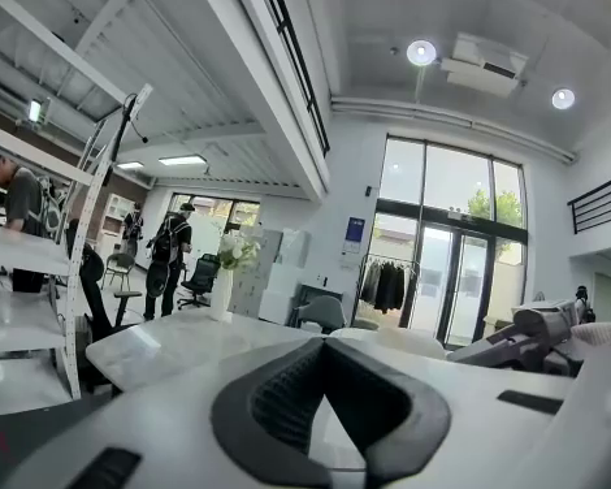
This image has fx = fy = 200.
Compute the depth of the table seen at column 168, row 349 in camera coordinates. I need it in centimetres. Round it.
The depth is 43 centimetres.
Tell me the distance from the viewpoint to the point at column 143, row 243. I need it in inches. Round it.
Its depth is about 191 inches.
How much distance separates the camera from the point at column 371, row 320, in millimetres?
Maybe 3376 millimetres.
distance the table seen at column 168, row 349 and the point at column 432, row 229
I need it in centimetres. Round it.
Best guess: 418 centimetres.
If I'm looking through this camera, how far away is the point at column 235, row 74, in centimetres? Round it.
Estimated at 128 centimetres.
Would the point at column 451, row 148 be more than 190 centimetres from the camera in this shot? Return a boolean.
true
